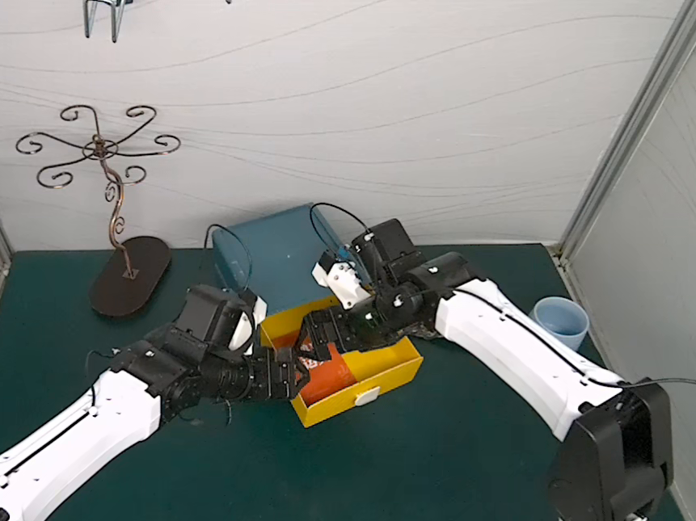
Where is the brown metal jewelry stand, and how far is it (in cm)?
(133, 268), 117.0 cm
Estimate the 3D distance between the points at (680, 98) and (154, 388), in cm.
96.2
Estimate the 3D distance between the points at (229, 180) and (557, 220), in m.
0.680
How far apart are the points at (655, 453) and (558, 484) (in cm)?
8.3
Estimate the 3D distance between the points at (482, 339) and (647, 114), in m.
0.700
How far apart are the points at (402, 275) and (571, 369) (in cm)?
19.6
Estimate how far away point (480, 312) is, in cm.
59.4
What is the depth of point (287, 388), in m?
0.717
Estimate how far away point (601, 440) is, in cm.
48.1
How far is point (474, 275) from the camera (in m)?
0.635
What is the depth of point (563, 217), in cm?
122.1
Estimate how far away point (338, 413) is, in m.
0.835
